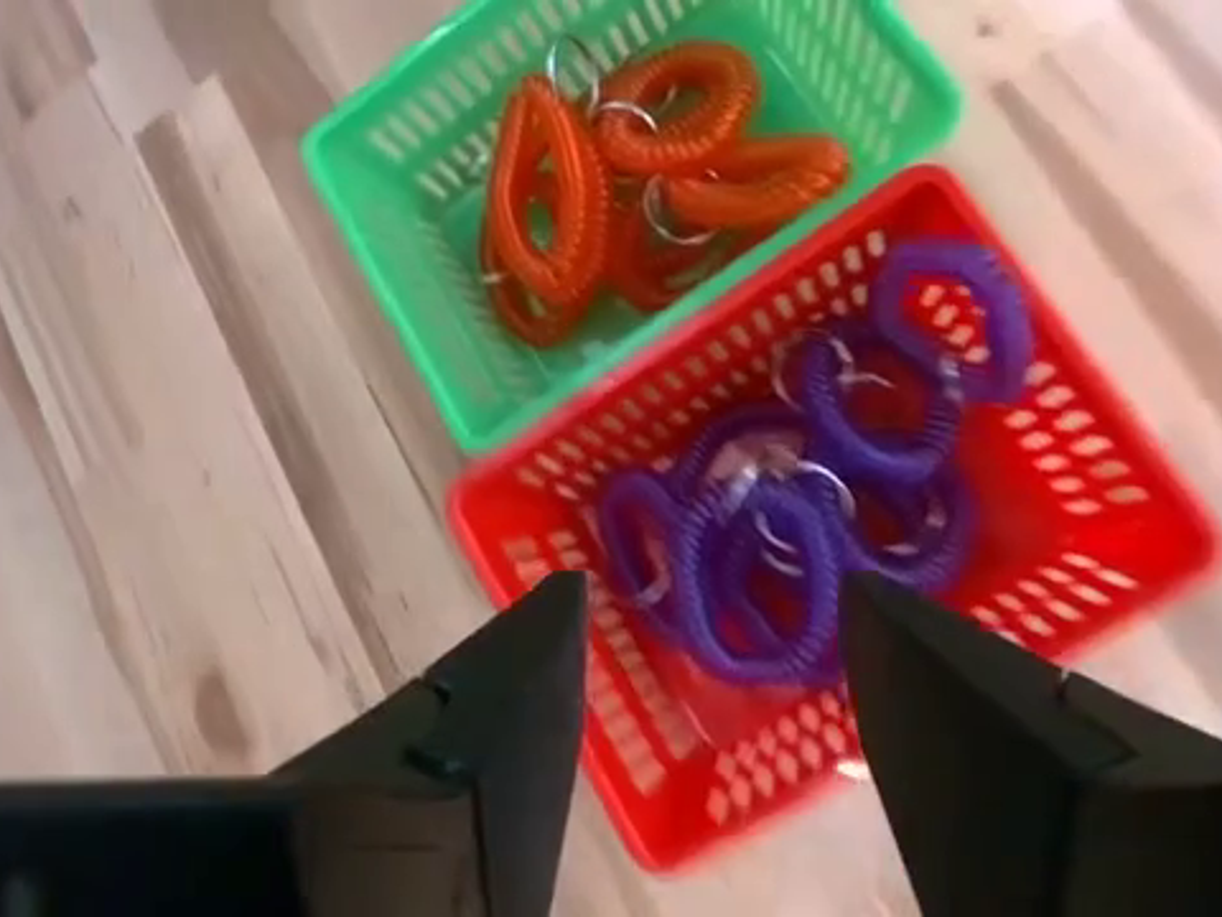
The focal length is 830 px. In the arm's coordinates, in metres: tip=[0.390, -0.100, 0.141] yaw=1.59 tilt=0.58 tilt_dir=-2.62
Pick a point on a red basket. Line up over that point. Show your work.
Red basket: at (1144, 510)
Going straight down, the gripper lands at: (811, 592)
Error right in the image: about 0.075 m
Error up in the image: about 0.019 m
Image right, in the arm's axes = (cos(yaw), sin(yaw)) = (cos(1.59), sin(1.59)) = (-0.019, 1.000)
Image up, in the arm's axes = (-sin(yaw), cos(yaw)) = (-1.000, -0.019)
Move = error right * image right + error up * image up = 0.075 * (-0.019, 1.000) + 0.019 * (-1.000, -0.019) = (-0.020, 0.075) m
New position = tip + move = (0.390, -0.100) + (-0.020, 0.075) = (0.370, -0.025) m
Length of the move = sqrt((-0.020)^2 + 0.075^2) = 0.078 m
Lined up already (within 0.02 m)? 0.078 >= 0.02, so no
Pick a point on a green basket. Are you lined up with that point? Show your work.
Green basket: at (367, 154)
Going straight down, the gripper lands at: (811, 592)
Error right in the image: about -0.128 m
Error up in the image: about 0.130 m
Image right, in the arm's axes = (cos(yaw), sin(yaw)) = (cos(1.59), sin(1.59)) = (-0.019, 1.000)
Image up, in the arm's axes = (-sin(yaw), cos(yaw)) = (-1.000, -0.019)
Move = error right * image right + error up * image up = -0.128 * (-0.019, 1.000) + 0.130 * (-1.000, -0.019) = (-0.128, -0.130) m
New position = tip + move = (0.390, -0.100) + (-0.128, -0.130) = (0.262, -0.230) m
Length of the move = sqrt((-0.128)^2 + (-0.130)^2) = 0.182 m
Lined up (within 0.02 m)? 0.182 >= 0.02, so no
